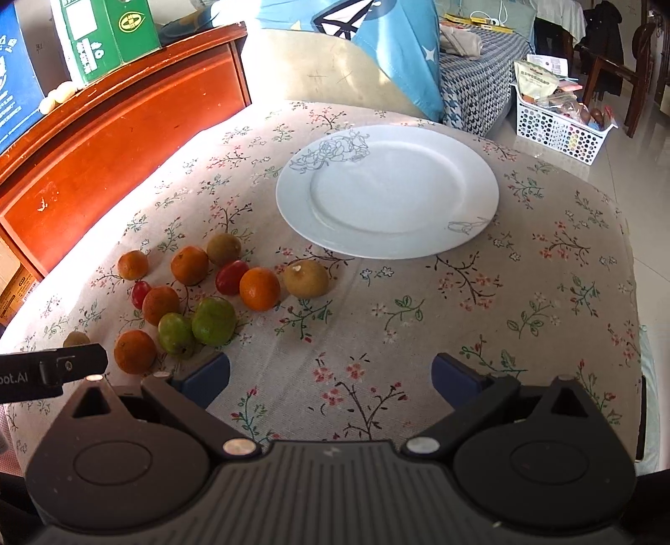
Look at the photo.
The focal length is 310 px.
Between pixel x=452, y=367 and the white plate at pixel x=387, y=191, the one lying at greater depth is the white plate at pixel x=387, y=191.
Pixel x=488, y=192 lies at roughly 24.3 centimetres from the camera.
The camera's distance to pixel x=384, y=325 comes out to 19.8 centimetres.
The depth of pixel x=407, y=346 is 18.6 centimetres.
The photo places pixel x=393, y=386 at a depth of 17.0 centimetres.
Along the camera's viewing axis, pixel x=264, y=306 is 20.6 centimetres out.
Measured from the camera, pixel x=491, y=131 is 76.6 centimetres away.
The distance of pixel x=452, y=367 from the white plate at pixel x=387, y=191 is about 20.1 centimetres.
